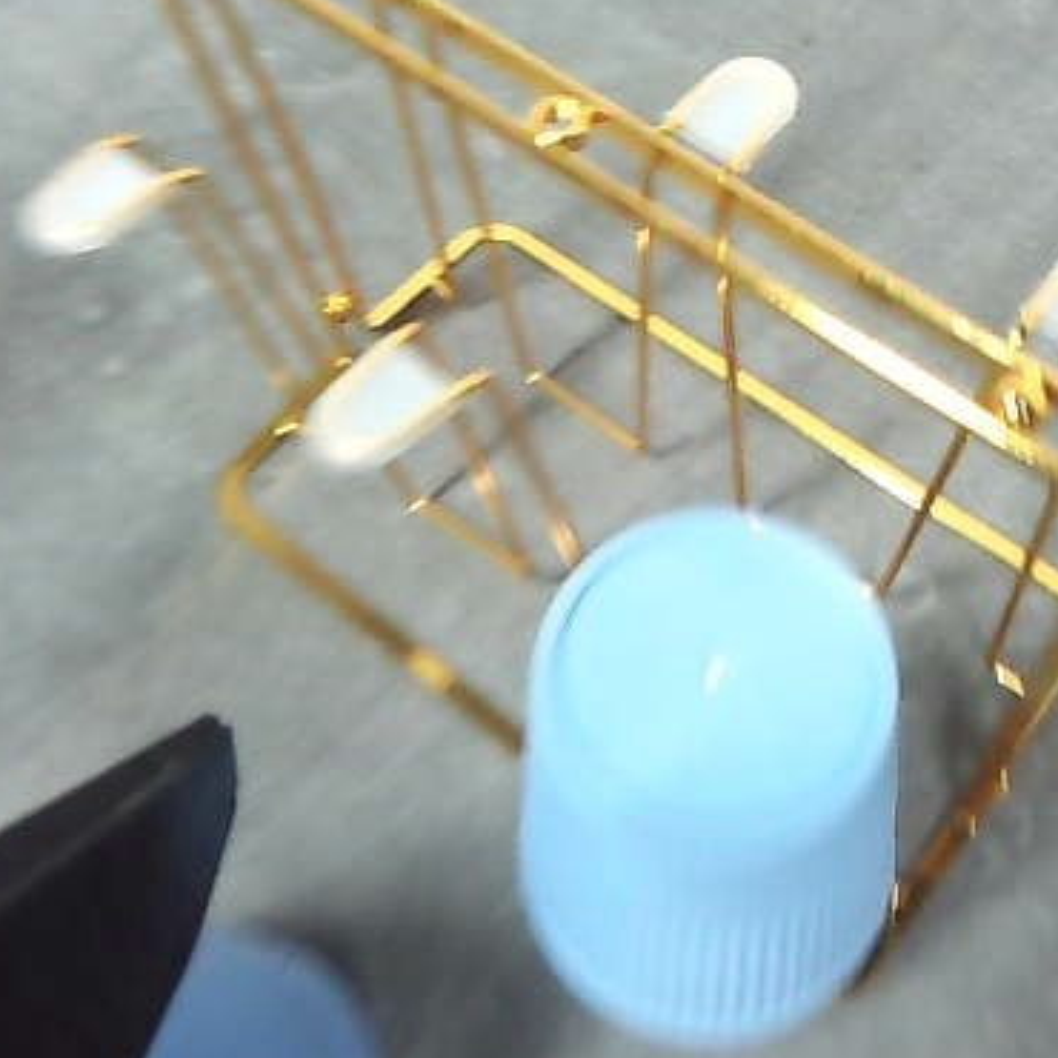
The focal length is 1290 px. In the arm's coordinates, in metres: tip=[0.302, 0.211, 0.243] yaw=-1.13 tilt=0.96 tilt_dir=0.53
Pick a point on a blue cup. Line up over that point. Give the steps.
Blue cup: at (710, 764)
Spot straight below the gripper: (739, 952)
Offset right in the picture ~ -0.003 m
Offset up in the picture ~ 0.021 m
Picture right, in the arm's axes = (cos(yaw), sin(yaw)) = (cos(-1.13), sin(-1.13)) = (0.427, -0.904)
Picture up, in the arm's axes = (-sin(yaw), cos(yaw)) = (0.904, 0.427)
Move = offset right * picture right + offset up * picture up = -0.003 * (0.427, -0.904) + 0.021 * (0.904, 0.427) = (0.018, 0.012) m
Target = tip + move = (0.302, 0.211) + (0.018, 0.012) = (0.320, 0.223) m
Distance to move = sqrt(0.018**2 + 0.012**2) = 0.022 m
Already lined up (within 0.02 m)? 0.022 >= 0.02, so no
